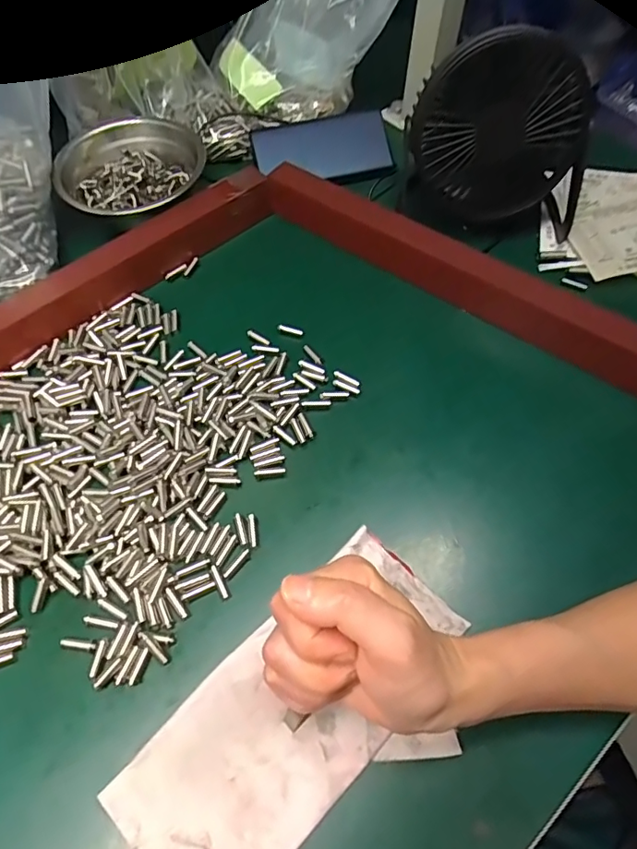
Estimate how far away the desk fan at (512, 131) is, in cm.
41.3
